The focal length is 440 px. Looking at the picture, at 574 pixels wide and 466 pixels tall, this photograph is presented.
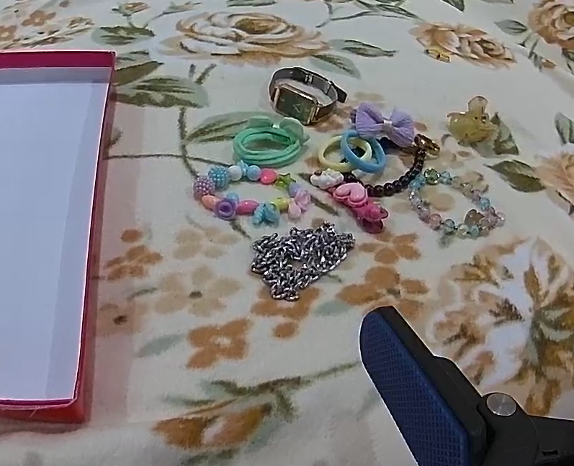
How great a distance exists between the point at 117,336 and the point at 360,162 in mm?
188

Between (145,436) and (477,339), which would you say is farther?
(477,339)

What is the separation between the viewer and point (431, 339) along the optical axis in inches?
8.33

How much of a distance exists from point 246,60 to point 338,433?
0.321 meters

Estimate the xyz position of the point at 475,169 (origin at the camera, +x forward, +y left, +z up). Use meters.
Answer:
(0.325, -0.151, 0.045)

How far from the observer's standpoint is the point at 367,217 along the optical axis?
0.264 metres

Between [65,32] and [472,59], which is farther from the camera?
[472,59]

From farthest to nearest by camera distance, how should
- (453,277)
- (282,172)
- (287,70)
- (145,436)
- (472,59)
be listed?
1. (472,59)
2. (287,70)
3. (282,172)
4. (453,277)
5. (145,436)

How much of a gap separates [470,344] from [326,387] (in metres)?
0.083

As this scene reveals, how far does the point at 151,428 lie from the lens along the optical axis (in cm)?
15.7

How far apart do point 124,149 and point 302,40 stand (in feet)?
0.759

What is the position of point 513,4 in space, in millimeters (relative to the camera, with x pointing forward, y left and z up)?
(602, -404, 353)

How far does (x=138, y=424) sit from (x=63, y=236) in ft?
0.409

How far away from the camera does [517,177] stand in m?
0.325

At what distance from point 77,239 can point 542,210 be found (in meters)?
0.322

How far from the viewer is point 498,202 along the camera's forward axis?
30.0 cm

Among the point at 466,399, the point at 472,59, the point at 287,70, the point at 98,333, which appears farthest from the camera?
the point at 472,59

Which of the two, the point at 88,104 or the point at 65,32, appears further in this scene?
the point at 65,32

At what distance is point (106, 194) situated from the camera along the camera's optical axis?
0.256m

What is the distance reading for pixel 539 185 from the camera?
0.320m

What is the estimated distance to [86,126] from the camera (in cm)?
29.4

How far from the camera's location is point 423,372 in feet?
0.296

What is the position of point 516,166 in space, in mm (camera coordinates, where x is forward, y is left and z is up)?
(335, -196, 48)
